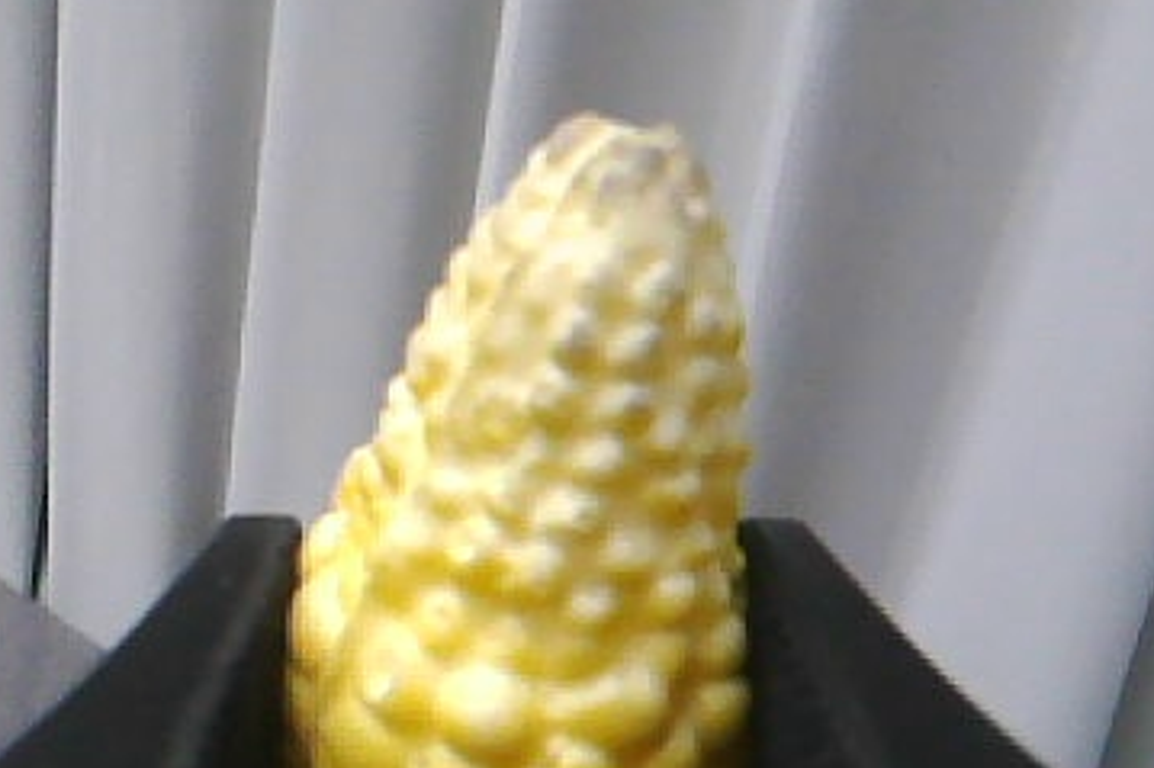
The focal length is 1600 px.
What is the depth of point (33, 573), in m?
0.944
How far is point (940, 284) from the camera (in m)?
0.571
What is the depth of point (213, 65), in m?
0.753
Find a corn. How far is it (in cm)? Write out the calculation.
Position in the image: (515, 608)
Endpoints: (300, 585), (737, 594)
Size in the image = sqrt((737 - 300)^2 + (594 - 585)^2) = 437 px
Actual size: about 2.9 cm
Depth = focal length * actual size / size in the image = 1600 * 2.9 / 437 = 10.6 cm
